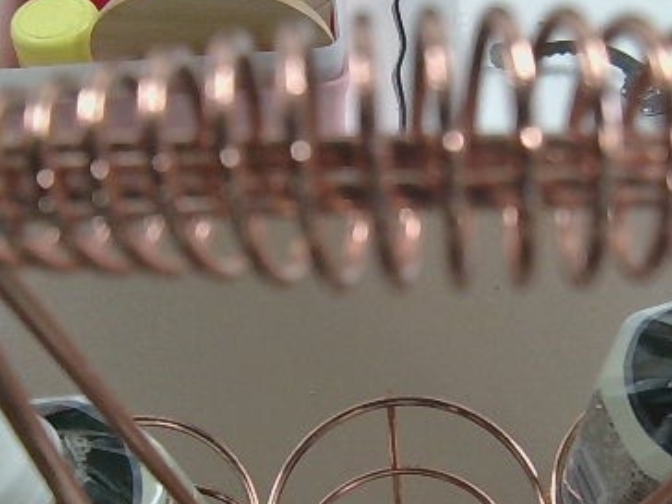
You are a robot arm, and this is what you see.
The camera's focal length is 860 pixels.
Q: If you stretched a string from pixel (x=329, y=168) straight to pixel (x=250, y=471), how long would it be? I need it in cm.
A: 34.2 cm
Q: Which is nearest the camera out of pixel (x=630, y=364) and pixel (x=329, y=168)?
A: pixel (x=329, y=168)
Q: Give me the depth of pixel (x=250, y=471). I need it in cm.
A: 38.8 cm
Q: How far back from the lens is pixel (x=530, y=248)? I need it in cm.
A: 6.6 cm
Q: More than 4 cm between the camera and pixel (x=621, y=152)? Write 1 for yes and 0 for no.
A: 1
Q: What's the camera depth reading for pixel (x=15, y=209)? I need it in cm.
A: 6.6 cm
